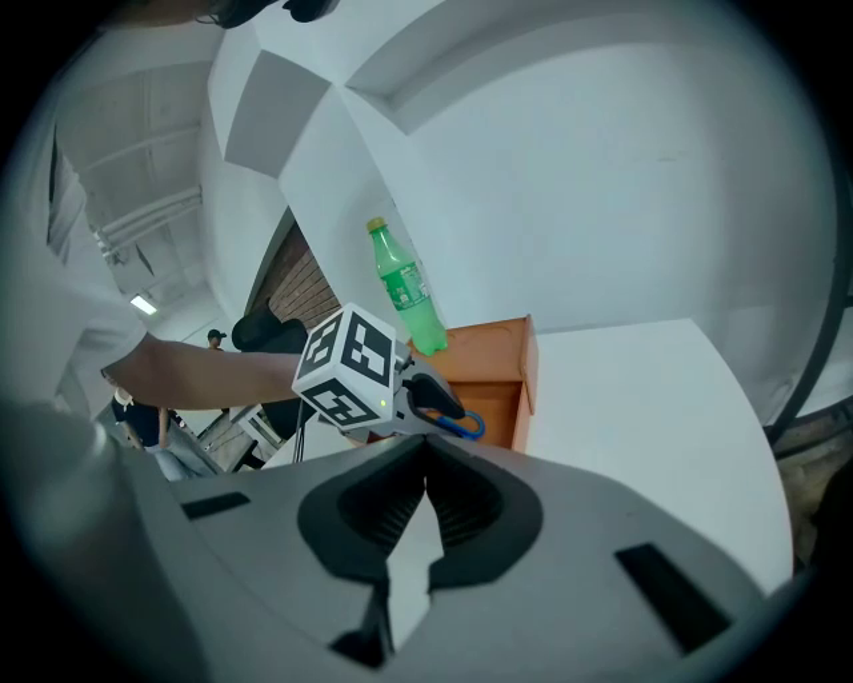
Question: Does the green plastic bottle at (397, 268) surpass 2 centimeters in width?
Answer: Yep.

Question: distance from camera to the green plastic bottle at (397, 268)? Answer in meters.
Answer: About 0.288 meters.

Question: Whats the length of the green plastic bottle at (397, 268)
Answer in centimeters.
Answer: Somewhere around 23.9 centimeters.

